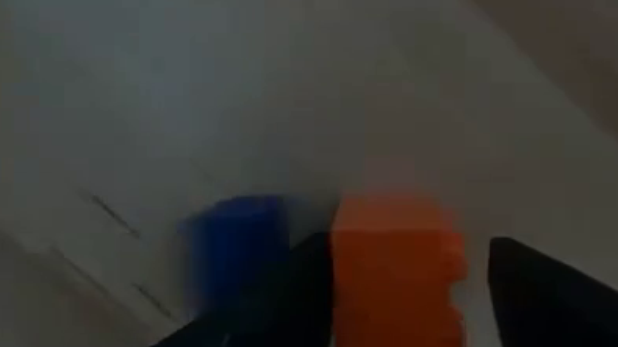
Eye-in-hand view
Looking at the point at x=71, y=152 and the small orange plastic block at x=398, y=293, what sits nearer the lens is the small orange plastic block at x=398, y=293.
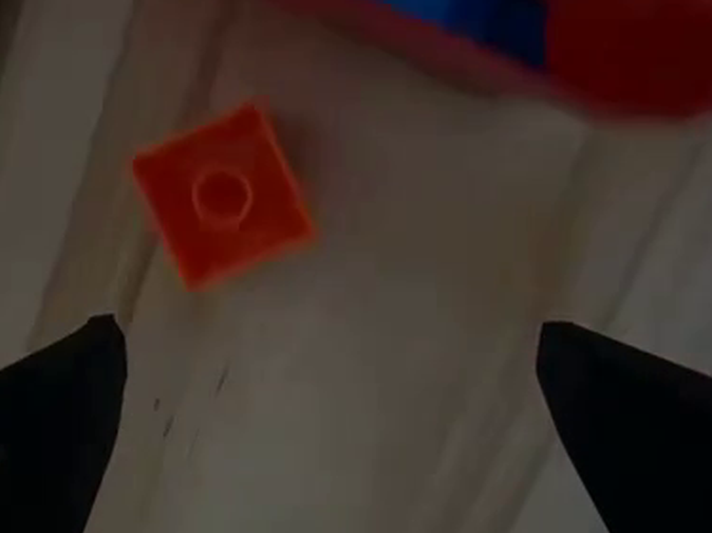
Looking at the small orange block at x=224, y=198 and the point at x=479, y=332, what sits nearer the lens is the small orange block at x=224, y=198.
